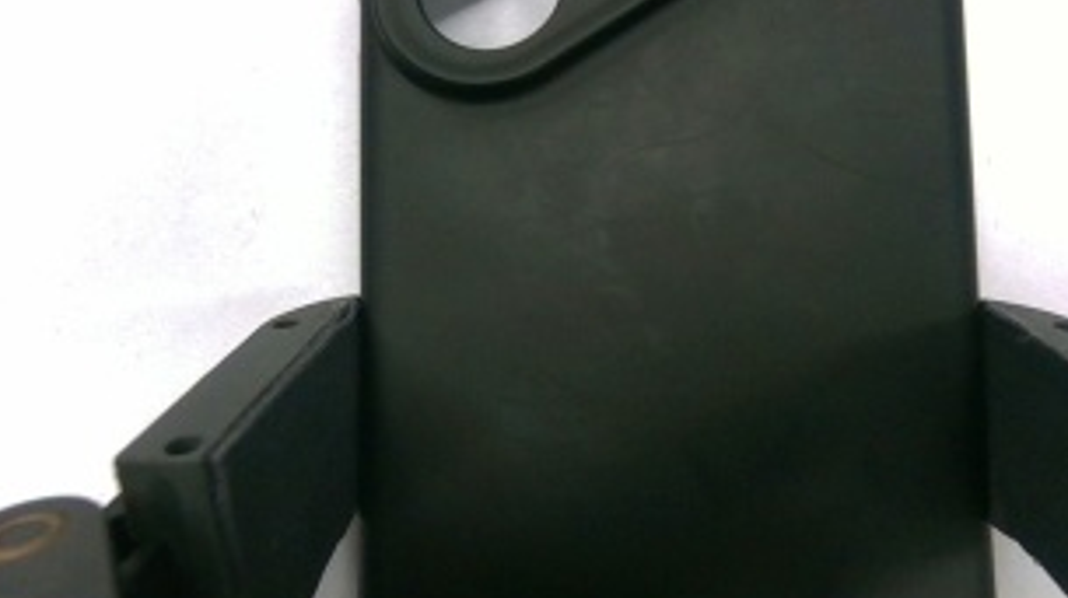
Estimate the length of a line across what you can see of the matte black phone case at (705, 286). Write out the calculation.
Actual size ~ 7.2 cm
Opposite edges: (365, 286), (975, 286)
Apparent size = 975 - 365 = 610 px
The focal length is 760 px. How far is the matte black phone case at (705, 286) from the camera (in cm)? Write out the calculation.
Depth = focal length * actual size / apparent size = 760 * 7.2 / 610 = 9.0 cm
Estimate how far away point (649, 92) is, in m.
0.09
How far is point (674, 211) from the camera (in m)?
0.09
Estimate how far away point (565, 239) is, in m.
0.09
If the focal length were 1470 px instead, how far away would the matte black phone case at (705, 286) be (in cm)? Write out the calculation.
Depth = focal length * actual size / apparent size = 1470 * 7.2 / 610 = 17.4 cm
